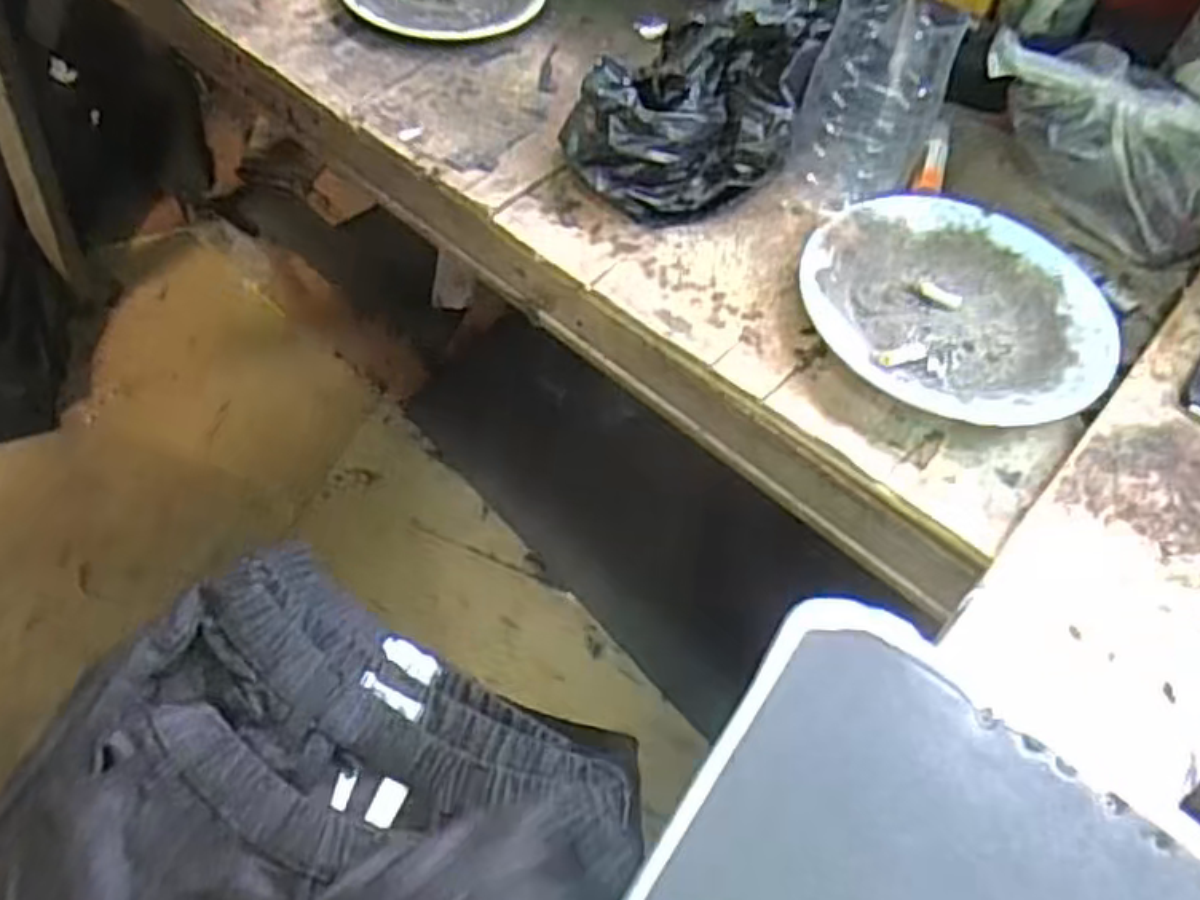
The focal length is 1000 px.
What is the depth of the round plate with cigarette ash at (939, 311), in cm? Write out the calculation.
Edges: (809, 235), (1109, 387)
Actual size ≈ 21.7 cm
Size in pixels = √((1109 - 809)² + (387 - 235)²) = 336 px
Depth = focal length × actual size / size in pixels = 1000 × 21.7 / 336 = 64.6 cm
